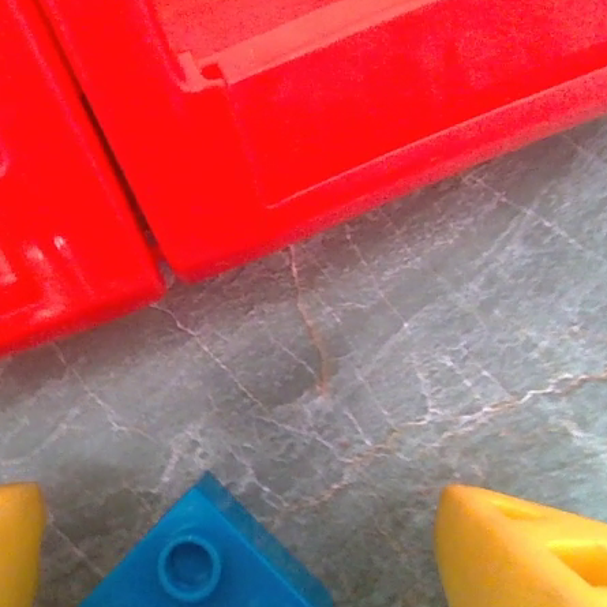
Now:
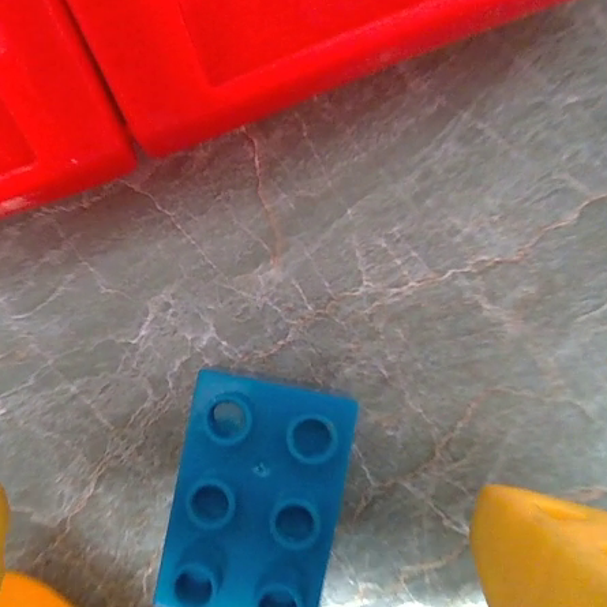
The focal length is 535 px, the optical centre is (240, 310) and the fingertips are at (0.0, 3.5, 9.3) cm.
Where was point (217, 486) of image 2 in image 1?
out of view
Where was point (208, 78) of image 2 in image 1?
[263, 199]
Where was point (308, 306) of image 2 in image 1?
[366, 440]
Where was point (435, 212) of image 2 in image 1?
[506, 323]
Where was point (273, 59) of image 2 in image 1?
[339, 169]
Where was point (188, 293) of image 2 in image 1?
[220, 429]
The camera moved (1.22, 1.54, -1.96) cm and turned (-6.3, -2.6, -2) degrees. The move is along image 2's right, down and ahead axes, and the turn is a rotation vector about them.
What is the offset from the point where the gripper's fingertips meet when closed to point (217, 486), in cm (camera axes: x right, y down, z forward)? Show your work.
Same point in image 1: out of view, so can't triangulate
Depth ~ 10.0 cm
Right of the camera = (x - centre x) * depth / focal length = (217 - 240) * 10.0 / 535 = -0.4 cm
Down from the camera = (y - centre y) * depth / focal length = (486 - 310) * 10.0 / 535 = 3.3 cm
Offset = (right, down, depth) - fingertips = (-0.4, 3.3, 10.0) - (0.0, 3.5, 9.3) = (-0.4, -0.2, 0.7) cm
Between the fingers? maybe
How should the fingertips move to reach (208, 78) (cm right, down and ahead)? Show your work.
Same point in image 1: (263, 199)
Lens distortion: small
With the camera's turn undone = (263, 199) rotated by (6.3, 2.6, 2) degrees = (293, 137)
Shift in x = 293 - 208 = 85 px
Pixels from centre = 293 - 240 = 53 px
Depth = (focal length * move right - pixels from centre * move ahead) / shift = (535 * 1.22 - 53 * (-1.96)) / 85 = (652.7 - (-103.88)) / 85 = 756.58 / 85 = 8.9 cm
Right of the camera = (x - centre x) * depth / focal length = (208 - 240) * 8.9 / 535 = -0.5 cm
Down from the camera = (y - centre y) * depth / focal length = (78 - 310) * 8.9 / 535 = -3.9 cm
Offset = (right, down, depth) - fingertips = (-0.5, -3.9, 8.9) - (0.0, 3.5, 9.3) = (-0.5, -7.4, -0.4) cm
Between the fingers? no
